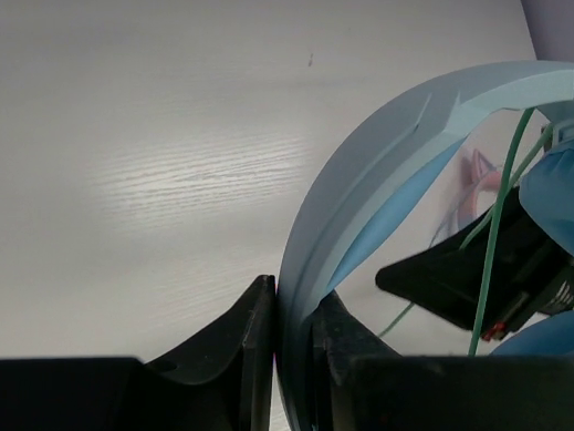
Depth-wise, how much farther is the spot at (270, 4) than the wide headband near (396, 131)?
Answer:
Just about 42 cm.
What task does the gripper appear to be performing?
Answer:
Gripping a light blue, headphone-like object
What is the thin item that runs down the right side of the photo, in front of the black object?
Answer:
A green cord
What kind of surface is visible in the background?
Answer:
A pale, wood-grained surface
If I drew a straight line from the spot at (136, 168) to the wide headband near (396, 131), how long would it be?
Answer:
roughly 36 cm
